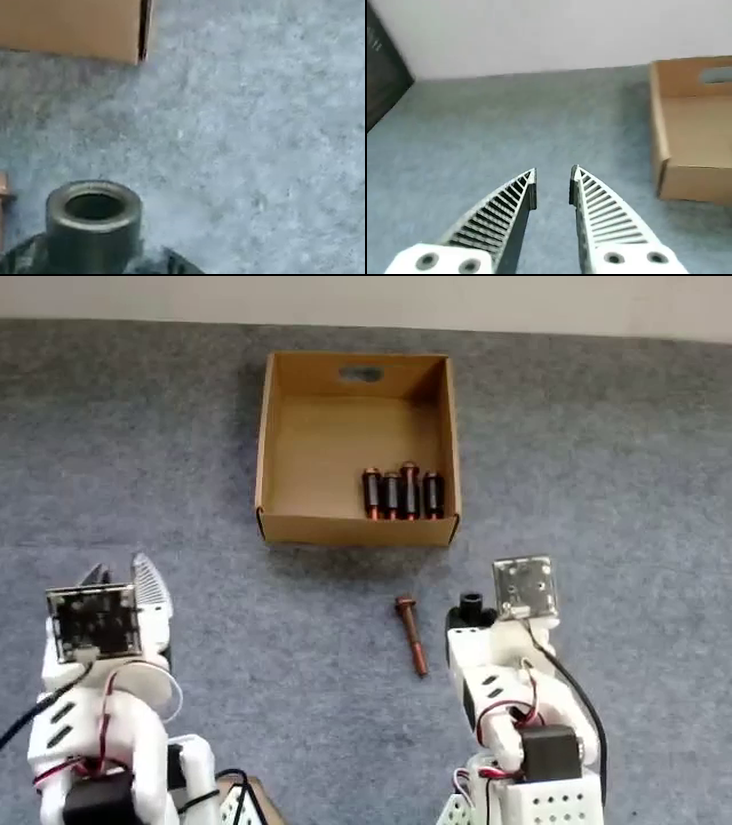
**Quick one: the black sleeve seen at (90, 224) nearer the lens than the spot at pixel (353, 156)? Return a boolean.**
true

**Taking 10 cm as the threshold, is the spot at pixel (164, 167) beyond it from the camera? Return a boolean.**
true

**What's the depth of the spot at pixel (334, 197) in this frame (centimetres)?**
approximately 21.1 cm

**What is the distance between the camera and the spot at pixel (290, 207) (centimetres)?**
approximately 20.8 cm

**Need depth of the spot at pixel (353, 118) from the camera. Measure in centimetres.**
approximately 22.5 cm

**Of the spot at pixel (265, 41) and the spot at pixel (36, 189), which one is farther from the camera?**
the spot at pixel (265, 41)

